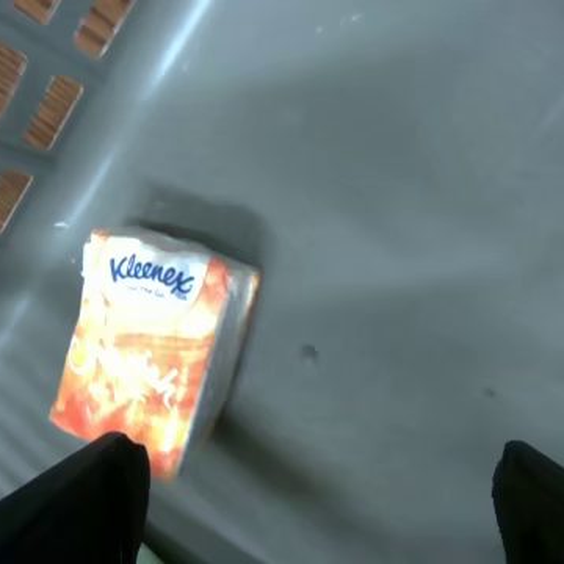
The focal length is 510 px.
Operator: Work out how far left or right the packet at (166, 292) is from the claw.
A) left 5 cm
B) right 5 cm
Robot: A) left 5 cm
Operator: If the hand keeps moving straight where it points, how far until the fingertips are level with the packet?
A) 4 cm
B) 7 cm
Robot: B) 7 cm
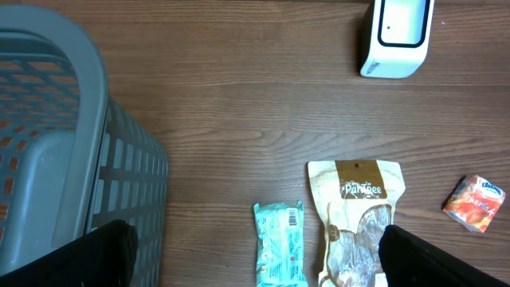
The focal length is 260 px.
Operator: Work out how far left or right the teal packet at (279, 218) is from the claw.
A) left 4 cm
B) right 4 cm
Robot: B) right 4 cm
Operator: If the hand keeps moving straight where it points, how far until the fingertips are level with the tan pouch?
A) 12 cm
B) 3 cm
C) 25 cm
D) 6 cm
Robot: C) 25 cm
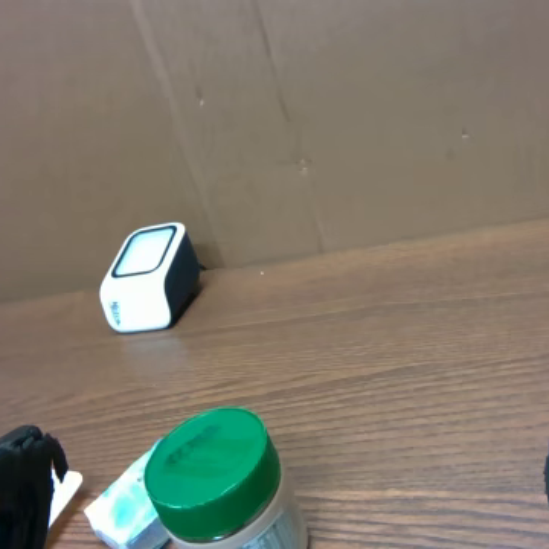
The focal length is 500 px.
Operator: Work out how far left or right the green-lidded jar is from the claw.
A) right 4 cm
B) left 4 cm
Robot: B) left 4 cm
Operator: If the hand keeps moving straight where it points, how far until the fingertips are level with the green-lidded jar?
A) 9 cm
B) 3 cm
C) 5 cm
Robot: A) 9 cm
